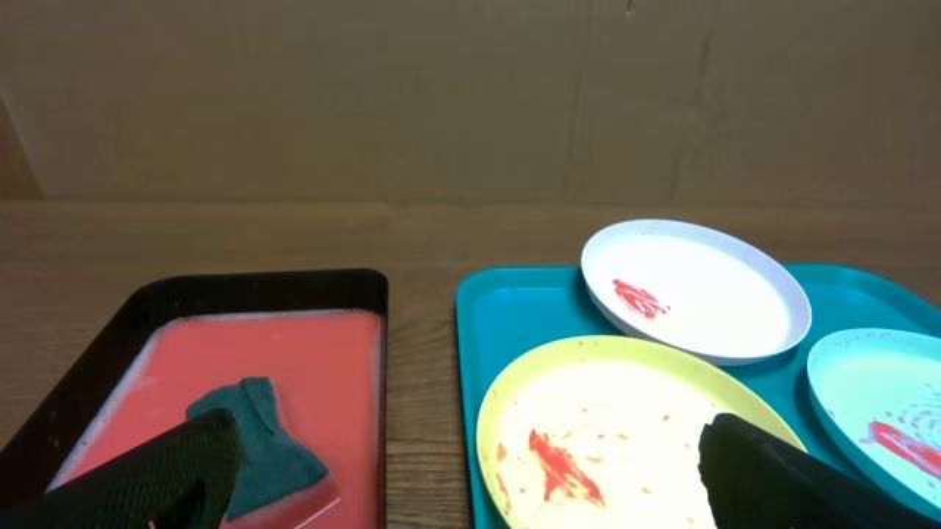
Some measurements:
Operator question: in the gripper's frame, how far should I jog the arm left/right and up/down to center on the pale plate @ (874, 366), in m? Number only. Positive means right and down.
0.302, 0.152
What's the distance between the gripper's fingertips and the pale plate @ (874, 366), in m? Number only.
0.401
